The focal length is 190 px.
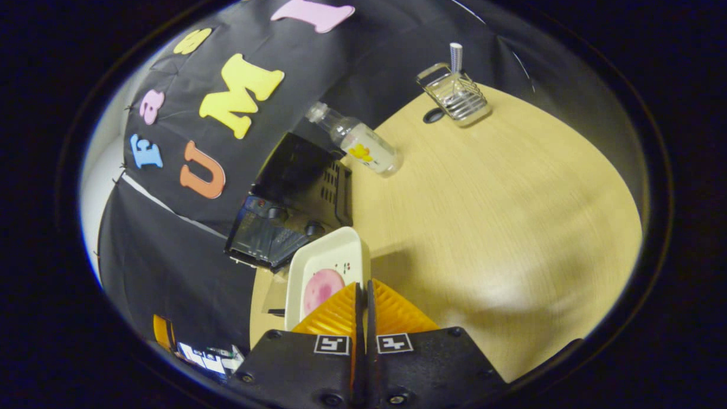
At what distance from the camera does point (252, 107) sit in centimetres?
51.4

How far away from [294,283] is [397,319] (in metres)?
0.178

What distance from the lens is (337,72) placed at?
447 mm

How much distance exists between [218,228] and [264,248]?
59.7 cm

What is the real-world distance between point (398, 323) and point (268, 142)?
0.740 metres

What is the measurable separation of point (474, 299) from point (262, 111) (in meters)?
0.772

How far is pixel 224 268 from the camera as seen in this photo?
868mm

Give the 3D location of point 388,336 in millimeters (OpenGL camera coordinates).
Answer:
(12, -66, -64)

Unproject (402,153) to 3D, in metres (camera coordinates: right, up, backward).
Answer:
(0.075, 0.112, -0.354)

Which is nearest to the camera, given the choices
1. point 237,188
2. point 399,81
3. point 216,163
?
point 399,81

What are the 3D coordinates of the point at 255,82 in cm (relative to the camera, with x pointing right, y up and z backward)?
(-36.8, 47.8, -43.9)

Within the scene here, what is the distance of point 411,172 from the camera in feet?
1.008

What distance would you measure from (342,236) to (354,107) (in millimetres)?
531

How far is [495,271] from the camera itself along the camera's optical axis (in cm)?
13.8

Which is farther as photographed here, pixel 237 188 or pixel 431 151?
pixel 237 188

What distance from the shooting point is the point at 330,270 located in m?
0.194

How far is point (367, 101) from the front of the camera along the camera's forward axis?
0.531 meters

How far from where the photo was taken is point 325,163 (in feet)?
1.363

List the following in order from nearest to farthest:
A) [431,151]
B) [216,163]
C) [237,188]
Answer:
[431,151]
[216,163]
[237,188]

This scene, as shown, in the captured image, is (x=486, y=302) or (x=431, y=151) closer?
(x=486, y=302)

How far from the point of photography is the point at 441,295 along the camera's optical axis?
16.6 centimetres

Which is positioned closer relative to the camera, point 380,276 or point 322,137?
point 380,276

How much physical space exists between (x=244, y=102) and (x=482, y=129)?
0.721m
